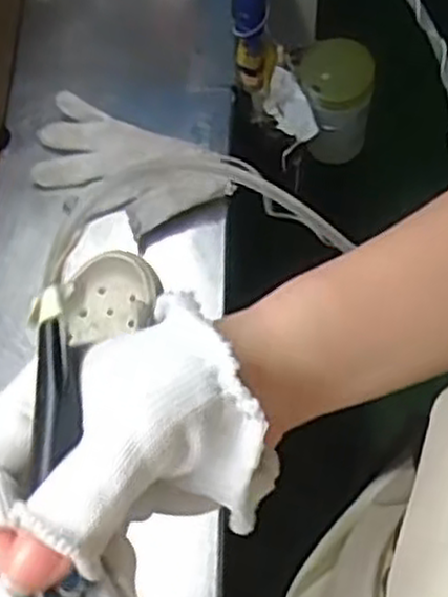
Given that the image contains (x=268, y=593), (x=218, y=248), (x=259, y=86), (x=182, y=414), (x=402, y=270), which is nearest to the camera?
(x=182, y=414)

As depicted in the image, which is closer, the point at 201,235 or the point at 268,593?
the point at 268,593

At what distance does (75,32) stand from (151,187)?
0.245 meters

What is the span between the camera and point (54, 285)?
0.930 ft

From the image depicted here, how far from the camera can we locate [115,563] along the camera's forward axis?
0.270 meters

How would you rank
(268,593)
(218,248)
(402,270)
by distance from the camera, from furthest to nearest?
(218,248), (268,593), (402,270)

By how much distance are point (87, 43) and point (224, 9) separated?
151mm

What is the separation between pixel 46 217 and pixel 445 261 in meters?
0.482

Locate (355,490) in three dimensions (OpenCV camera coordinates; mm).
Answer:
(73, 105, 460)

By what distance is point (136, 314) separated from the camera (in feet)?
2.108

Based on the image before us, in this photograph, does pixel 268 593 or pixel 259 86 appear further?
pixel 259 86

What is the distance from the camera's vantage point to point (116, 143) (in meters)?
0.745

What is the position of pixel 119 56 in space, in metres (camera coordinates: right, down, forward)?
(-0.109, -0.252, 0.834)

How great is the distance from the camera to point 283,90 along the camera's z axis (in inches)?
33.25

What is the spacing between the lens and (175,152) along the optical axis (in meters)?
0.723

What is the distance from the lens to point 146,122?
792 mm

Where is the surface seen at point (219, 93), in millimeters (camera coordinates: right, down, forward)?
(-4, -201, 791)

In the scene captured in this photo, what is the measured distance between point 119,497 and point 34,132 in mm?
588

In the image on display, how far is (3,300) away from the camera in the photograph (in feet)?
2.281

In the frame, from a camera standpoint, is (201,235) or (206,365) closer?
(206,365)

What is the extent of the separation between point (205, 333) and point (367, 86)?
636 millimetres

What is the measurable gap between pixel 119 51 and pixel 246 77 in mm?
146

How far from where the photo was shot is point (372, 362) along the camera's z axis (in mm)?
314
